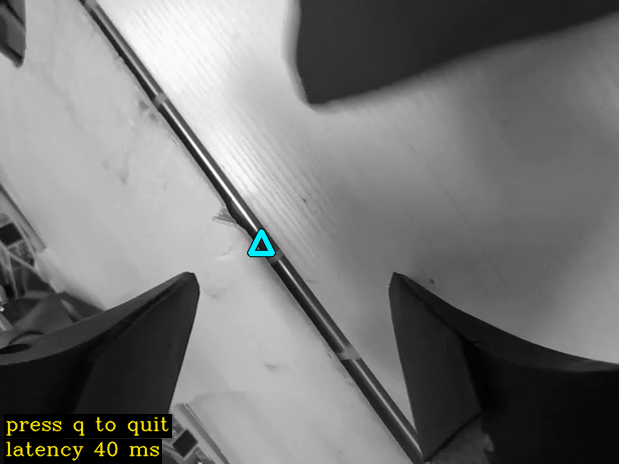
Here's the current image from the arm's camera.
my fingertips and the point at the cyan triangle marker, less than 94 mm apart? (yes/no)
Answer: yes
